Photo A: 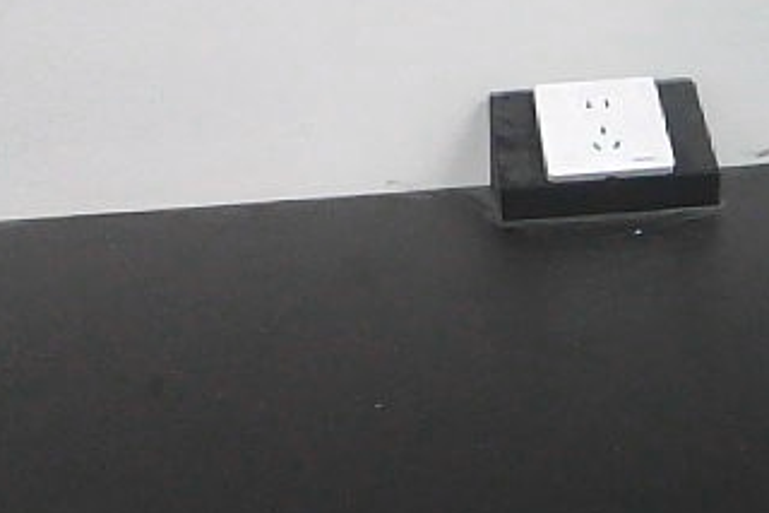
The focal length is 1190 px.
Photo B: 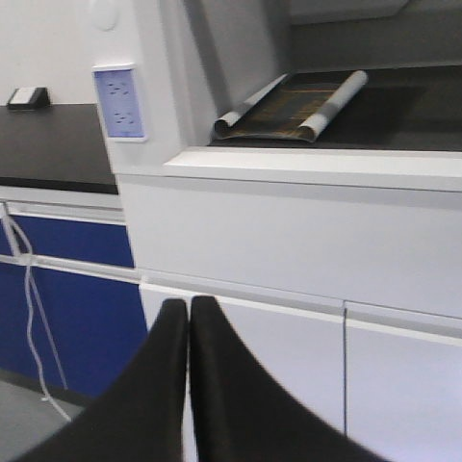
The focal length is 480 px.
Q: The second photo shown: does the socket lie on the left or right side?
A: left
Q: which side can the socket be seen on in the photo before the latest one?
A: right
